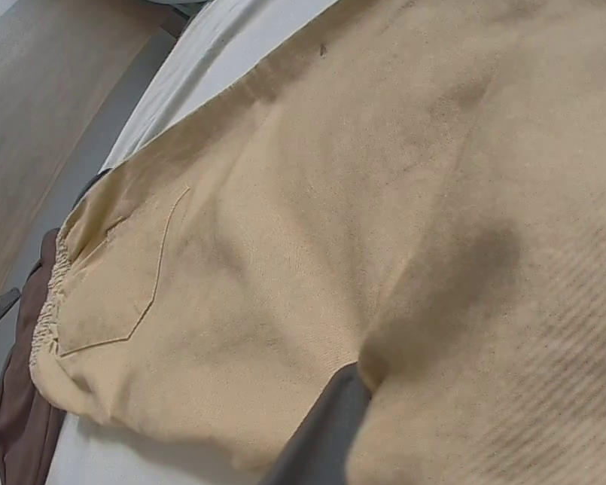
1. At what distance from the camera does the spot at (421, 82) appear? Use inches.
Estimated at 6.7 inches.
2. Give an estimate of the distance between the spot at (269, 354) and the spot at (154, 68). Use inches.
That's roughly 47.3 inches.
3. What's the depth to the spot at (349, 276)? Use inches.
It's 6.4 inches away.
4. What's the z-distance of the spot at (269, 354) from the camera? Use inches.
It's roughly 7.0 inches from the lens.
